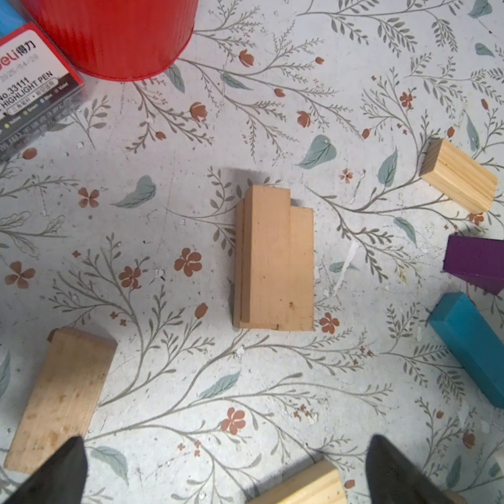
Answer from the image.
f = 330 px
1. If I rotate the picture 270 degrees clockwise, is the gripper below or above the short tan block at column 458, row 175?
below
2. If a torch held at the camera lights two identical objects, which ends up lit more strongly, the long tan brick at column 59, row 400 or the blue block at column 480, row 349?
the long tan brick
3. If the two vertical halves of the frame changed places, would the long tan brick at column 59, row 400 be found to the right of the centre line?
yes
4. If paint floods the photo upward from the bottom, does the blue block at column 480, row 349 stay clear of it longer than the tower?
no
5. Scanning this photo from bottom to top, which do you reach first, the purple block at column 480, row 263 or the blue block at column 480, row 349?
the blue block
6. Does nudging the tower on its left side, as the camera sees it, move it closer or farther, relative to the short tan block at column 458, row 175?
closer
